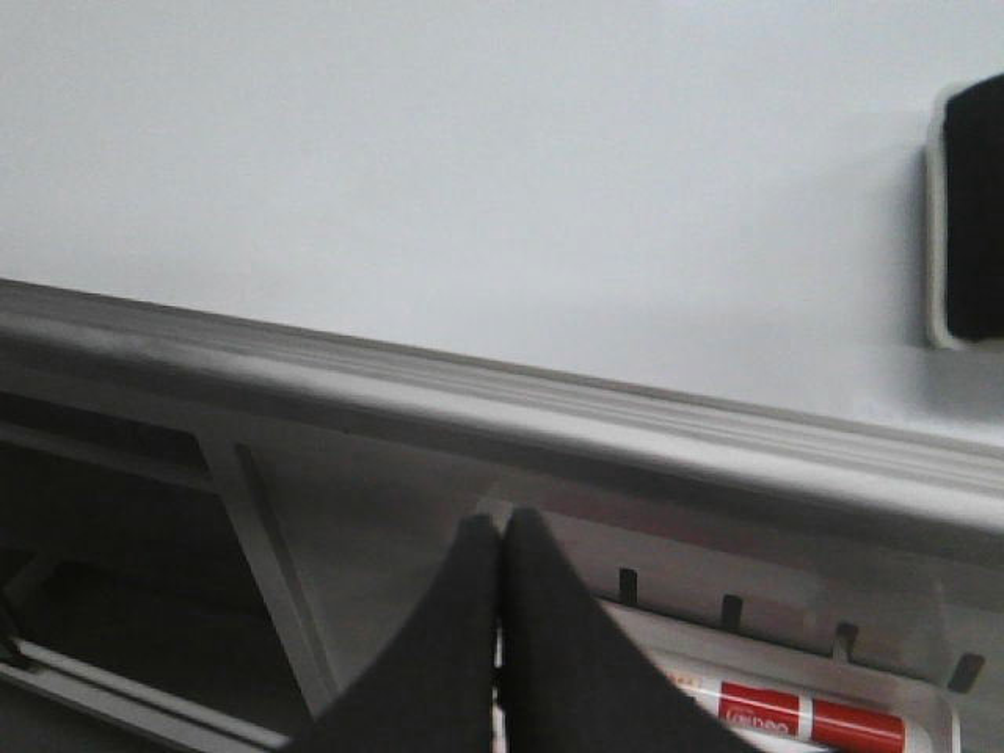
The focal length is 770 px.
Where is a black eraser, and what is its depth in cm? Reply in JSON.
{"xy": [971, 212], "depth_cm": 16.7}
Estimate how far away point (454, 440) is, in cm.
22.3
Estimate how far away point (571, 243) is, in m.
0.22
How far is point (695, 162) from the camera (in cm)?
20.8
